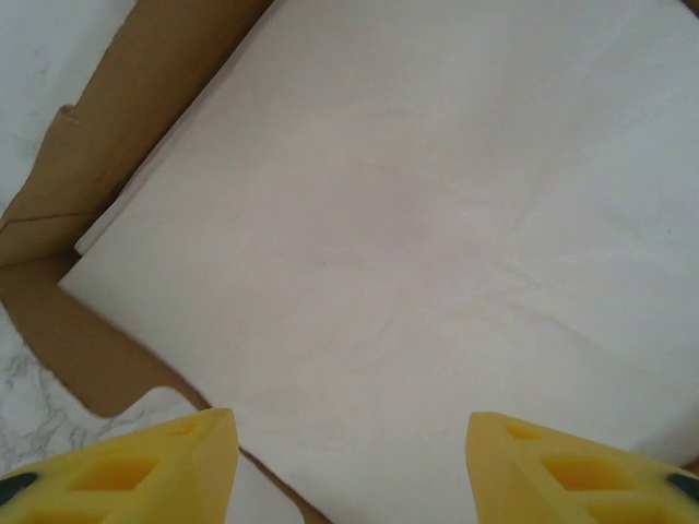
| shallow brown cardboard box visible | yes |
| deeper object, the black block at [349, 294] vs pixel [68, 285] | not in frame |
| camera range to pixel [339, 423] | 0.160 meters |
